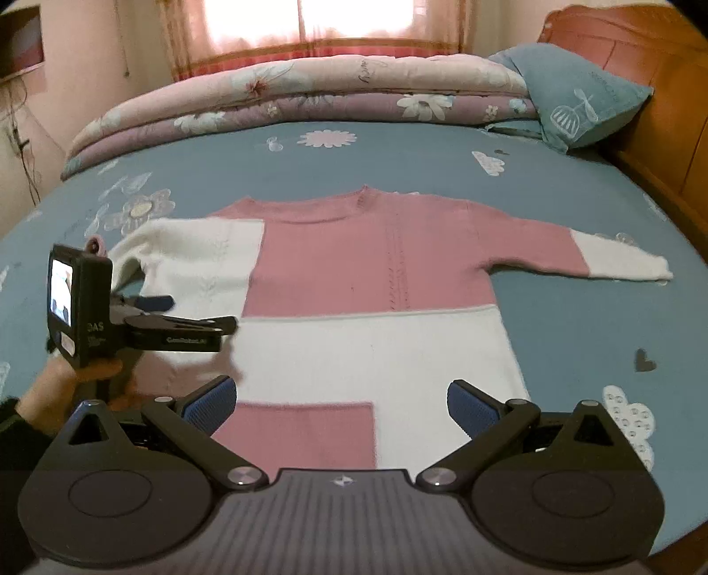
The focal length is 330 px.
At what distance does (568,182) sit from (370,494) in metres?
0.801

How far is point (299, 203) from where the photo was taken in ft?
1.713

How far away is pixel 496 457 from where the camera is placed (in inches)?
2.44

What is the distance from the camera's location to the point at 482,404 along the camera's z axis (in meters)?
0.096

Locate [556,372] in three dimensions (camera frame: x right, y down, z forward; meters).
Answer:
(0.218, 0.071, 0.282)

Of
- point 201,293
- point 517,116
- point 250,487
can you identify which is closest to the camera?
point 250,487

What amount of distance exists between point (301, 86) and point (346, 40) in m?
1.490

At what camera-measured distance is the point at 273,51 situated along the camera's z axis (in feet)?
5.864

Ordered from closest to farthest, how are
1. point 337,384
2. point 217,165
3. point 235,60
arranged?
point 337,384, point 217,165, point 235,60

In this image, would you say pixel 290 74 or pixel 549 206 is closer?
pixel 549 206

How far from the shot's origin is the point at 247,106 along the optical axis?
88.2 cm

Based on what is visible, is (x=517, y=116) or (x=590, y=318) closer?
(x=590, y=318)

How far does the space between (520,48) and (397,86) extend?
23.31 inches

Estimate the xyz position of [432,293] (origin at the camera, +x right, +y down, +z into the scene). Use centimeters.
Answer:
(9.8, -1.0, 36.1)

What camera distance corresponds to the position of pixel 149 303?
0.341 meters

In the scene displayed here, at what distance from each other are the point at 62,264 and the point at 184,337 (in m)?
0.121

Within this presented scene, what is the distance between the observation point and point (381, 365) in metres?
0.302

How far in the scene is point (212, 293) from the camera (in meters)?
0.378

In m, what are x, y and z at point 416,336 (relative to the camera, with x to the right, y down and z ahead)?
(0.071, 0.034, 0.322)

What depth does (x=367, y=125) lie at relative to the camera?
84.6cm

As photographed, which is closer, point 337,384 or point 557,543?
point 557,543

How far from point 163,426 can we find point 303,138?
843mm

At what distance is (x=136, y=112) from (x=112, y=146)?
0.520 ft
